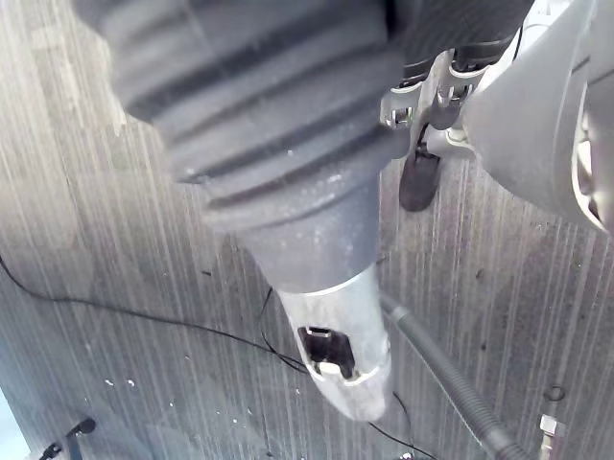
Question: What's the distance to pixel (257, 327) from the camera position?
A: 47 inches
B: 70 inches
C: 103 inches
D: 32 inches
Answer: D

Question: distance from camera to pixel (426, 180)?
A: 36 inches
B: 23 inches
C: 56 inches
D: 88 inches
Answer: B

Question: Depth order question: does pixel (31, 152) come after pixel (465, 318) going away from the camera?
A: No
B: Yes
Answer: B

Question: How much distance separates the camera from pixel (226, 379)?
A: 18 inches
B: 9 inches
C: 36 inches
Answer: C

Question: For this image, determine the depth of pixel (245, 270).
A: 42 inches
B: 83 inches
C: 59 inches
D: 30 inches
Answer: D

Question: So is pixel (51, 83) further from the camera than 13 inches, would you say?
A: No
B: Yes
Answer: B

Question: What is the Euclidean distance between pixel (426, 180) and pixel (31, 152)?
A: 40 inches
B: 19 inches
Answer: A

